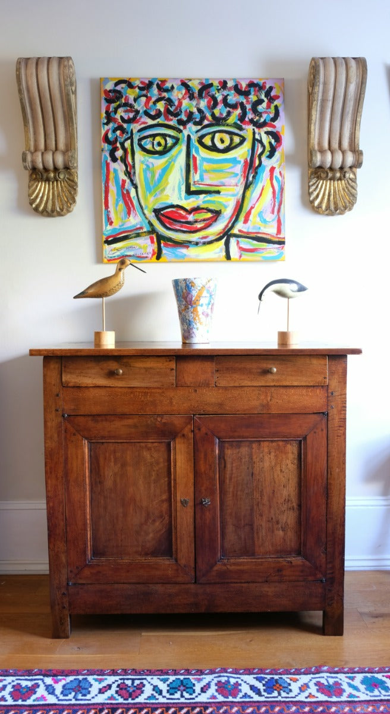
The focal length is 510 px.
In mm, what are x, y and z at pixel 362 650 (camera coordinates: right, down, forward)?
(529, 923, 1611)

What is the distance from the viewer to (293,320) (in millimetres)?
2184

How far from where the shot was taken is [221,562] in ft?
5.48

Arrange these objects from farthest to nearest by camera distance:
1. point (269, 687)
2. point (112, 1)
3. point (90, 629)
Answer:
point (112, 1), point (90, 629), point (269, 687)

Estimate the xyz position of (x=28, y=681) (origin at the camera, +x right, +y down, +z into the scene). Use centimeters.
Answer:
(-48, 94, 148)

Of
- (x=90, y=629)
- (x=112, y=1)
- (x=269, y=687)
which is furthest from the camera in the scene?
(x=112, y=1)

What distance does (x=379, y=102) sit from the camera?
84.4 inches

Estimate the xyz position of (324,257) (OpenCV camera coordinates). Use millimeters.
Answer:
(550, -421, 2176)

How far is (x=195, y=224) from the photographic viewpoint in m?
2.12

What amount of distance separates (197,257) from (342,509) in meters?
1.12

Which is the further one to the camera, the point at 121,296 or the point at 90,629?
the point at 121,296

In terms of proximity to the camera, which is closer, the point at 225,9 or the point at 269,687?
the point at 269,687

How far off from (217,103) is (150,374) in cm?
121

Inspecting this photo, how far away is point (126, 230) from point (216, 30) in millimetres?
899

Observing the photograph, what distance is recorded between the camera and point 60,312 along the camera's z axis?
2.17 metres

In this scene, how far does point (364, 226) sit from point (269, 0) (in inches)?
39.6

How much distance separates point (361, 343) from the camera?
2.21 metres

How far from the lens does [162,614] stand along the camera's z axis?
1.84m

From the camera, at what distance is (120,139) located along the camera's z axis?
2.10 m

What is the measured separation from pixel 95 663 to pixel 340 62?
91.8 inches

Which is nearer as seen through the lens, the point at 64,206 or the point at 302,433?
the point at 302,433

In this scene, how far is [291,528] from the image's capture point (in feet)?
5.50

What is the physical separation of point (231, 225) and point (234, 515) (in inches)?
45.5
